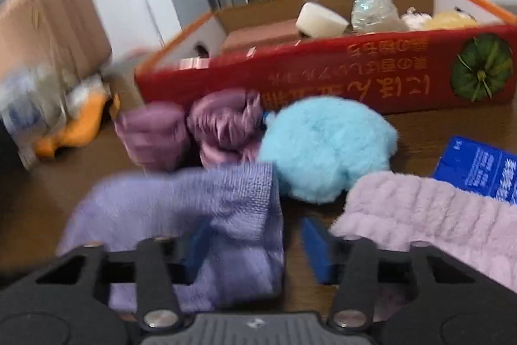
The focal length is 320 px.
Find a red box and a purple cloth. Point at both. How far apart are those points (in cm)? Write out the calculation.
Red box: pixel (396, 73), depth ~ 22.0 cm
Purple cloth: pixel (226, 122), depth ~ 22.5 cm
Offset across the image ~ 13.1 cm
Depth offset = 22.5 - 22.0 = 0.5 cm
Distance = sqrt(offset across the image**2 + depth offset**2) = sqrt(13.1**2 + 0.5**2) = 13.1 cm
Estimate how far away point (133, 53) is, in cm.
290.5
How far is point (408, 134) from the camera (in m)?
0.22
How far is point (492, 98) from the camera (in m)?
0.21
